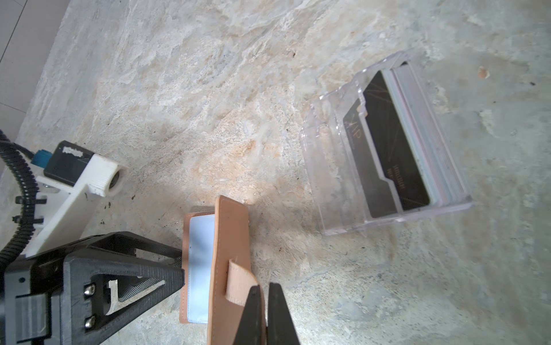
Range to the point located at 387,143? 12.9 cm.
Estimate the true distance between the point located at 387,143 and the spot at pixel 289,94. 13.5 cm.
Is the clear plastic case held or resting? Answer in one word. Resting
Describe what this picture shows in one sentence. Black robot gripper parts are near a brown object with a pale panel, while a clear plastic case with dark panels lies off to the right.
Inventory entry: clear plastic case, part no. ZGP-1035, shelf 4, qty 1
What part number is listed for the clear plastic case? The part number listed is ZGP-1035.
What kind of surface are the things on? They are on a mottled grey surface that looks like stone, with some brownish patches.
